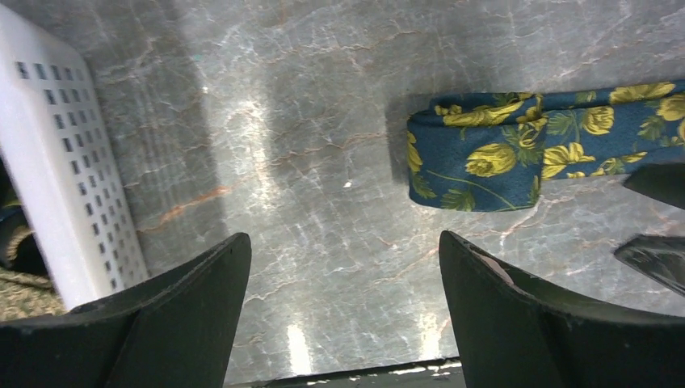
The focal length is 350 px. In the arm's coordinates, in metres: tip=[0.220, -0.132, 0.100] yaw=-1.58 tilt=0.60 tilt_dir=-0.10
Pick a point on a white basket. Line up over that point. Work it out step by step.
White basket: pixel (56, 149)
Spot straight below the gripper: (335, 185)
Error right in the image ≈ -0.098 m
Error up in the image ≈ 0.042 m
Image right, in the arm's axes = (cos(yaw), sin(yaw)) = (cos(-1.58), sin(-1.58)) = (-0.009, -1.000)
Image up, in the arm's axes = (-sin(yaw), cos(yaw)) = (1.000, -0.009)
Move = error right × image right + error up × image up = -0.098 × (-0.009, -1.000) + 0.042 × (1.000, -0.009) = (0.043, 0.098) m
Goal = tip + move = (0.220, -0.132) + (0.043, 0.098) = (0.263, -0.034) m
Distance to move = √(0.043² + 0.098²) = 0.107 m
Lined up before the move (within 0.02 m)? 0.107 ≥ 0.02, so no
